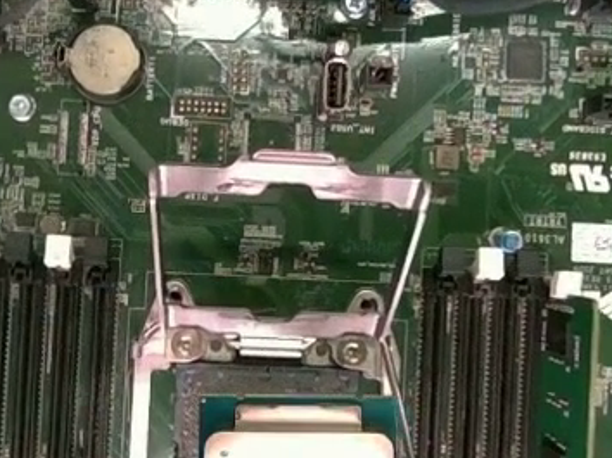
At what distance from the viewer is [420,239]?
203 mm

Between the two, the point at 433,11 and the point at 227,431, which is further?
the point at 433,11

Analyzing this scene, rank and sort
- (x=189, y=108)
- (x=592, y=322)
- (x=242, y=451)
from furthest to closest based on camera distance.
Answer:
1. (x=189, y=108)
2. (x=592, y=322)
3. (x=242, y=451)

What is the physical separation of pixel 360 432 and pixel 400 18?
118 millimetres

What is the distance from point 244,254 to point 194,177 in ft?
0.184

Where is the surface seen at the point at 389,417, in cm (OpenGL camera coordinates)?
(1.9, -4.3, -15.9)

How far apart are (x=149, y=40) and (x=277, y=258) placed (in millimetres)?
73

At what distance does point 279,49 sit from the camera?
0.652 feet

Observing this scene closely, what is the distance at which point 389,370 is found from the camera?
19.6 cm

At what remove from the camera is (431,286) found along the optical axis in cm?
20.0

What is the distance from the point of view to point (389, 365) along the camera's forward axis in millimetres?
196

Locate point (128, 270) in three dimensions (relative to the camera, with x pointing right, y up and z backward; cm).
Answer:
(-5.1, -1.2, -19.4)

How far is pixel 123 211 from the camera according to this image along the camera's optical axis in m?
0.194

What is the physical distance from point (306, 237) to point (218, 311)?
3.3 cm

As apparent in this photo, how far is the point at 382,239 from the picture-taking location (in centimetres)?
20.2

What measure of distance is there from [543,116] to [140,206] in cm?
12.1

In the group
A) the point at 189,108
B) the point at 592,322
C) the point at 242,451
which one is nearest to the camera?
the point at 242,451

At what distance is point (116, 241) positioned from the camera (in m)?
0.194

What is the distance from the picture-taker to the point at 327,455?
0.151m

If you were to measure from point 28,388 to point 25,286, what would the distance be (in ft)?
0.095

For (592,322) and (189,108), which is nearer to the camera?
(592,322)

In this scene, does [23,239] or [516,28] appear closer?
[23,239]

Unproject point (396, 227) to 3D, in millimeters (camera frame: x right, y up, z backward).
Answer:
(26, 1, -202)
